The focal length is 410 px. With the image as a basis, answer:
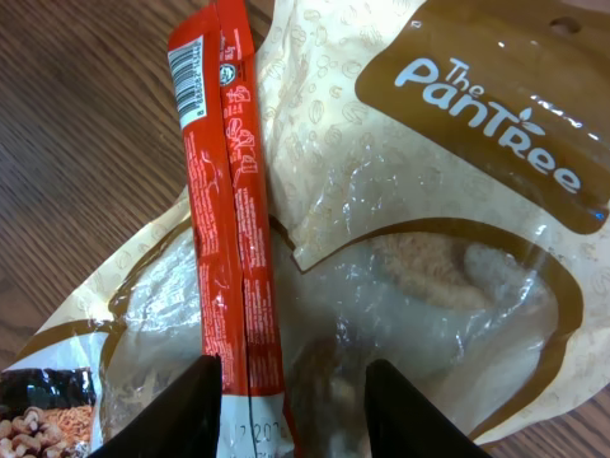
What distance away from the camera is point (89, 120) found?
16.6 cm

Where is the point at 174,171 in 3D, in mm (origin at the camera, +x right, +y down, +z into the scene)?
(-50, -22, 156)

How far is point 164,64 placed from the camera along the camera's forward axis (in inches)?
6.21

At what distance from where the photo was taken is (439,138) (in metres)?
0.107

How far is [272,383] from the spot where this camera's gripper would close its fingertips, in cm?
2.1

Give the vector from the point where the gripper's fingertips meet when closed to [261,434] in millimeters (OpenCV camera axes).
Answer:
(-10, 21, 16)

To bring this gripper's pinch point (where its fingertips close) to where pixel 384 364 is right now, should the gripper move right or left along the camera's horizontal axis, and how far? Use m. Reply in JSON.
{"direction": "right", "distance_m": 0.019}

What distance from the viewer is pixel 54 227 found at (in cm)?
17.0

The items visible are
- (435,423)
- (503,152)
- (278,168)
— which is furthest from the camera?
(278,168)

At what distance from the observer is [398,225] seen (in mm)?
110

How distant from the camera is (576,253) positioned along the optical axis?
0.099 meters

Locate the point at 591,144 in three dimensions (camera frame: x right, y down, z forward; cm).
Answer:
(7.0, -2.1, 10.2)

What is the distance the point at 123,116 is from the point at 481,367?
0.154 meters

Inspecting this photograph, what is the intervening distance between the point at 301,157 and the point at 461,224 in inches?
1.85

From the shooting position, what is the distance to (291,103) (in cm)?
12.2

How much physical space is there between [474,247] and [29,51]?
194 millimetres

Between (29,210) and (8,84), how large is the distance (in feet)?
0.188

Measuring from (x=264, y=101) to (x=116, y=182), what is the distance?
0.243ft

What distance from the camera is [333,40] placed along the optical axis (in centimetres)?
12.0

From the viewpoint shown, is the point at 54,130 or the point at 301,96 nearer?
the point at 301,96

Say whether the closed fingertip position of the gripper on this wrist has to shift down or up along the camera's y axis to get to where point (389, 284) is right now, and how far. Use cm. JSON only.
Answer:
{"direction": "up", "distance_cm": 1.9}

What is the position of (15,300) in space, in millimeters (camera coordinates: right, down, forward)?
(-126, 31, 175)

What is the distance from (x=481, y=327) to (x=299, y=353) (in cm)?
5.1

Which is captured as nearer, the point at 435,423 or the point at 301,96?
the point at 435,423

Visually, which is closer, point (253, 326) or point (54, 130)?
point (253, 326)

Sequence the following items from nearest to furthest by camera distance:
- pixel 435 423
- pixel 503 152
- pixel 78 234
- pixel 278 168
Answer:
pixel 435 423 → pixel 503 152 → pixel 278 168 → pixel 78 234

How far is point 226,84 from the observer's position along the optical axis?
0.413 ft
